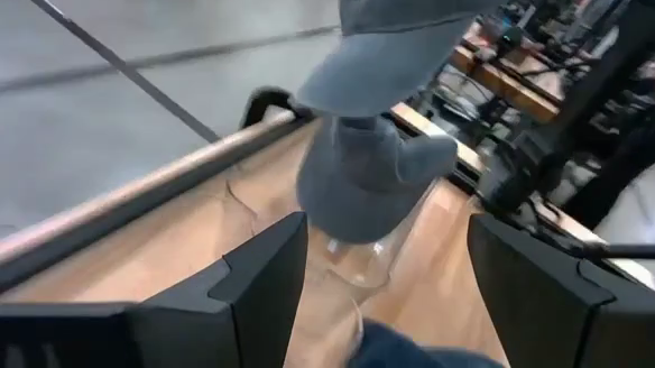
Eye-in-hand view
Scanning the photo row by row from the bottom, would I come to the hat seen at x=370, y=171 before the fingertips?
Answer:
nope
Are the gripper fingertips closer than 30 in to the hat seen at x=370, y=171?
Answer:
yep
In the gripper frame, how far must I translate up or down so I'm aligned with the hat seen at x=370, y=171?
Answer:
down 3.2 in
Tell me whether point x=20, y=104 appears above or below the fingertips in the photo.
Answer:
above
